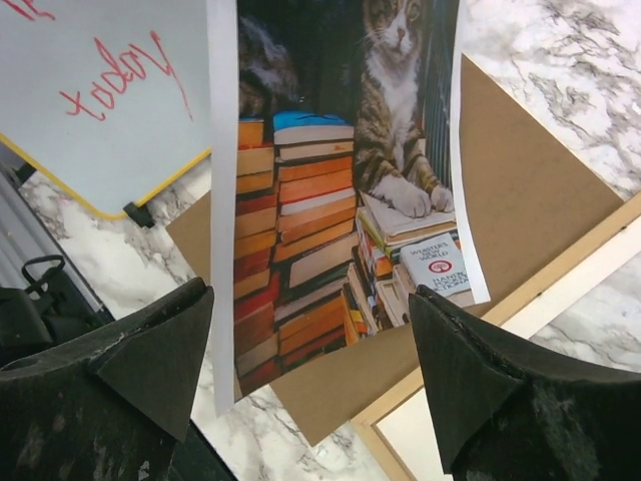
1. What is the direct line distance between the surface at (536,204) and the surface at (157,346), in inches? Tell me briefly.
Just about 16.0 in.
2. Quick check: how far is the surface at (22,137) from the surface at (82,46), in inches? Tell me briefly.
Straight line: 4.3 in.
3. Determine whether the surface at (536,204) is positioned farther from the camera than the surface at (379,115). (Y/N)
Y
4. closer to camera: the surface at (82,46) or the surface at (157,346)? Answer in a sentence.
The surface at (157,346) is the nearer one.
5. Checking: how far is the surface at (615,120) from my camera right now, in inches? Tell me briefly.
Depth: 16.0 in.
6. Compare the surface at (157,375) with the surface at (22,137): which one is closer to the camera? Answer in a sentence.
Pretty sure it's the surface at (157,375).
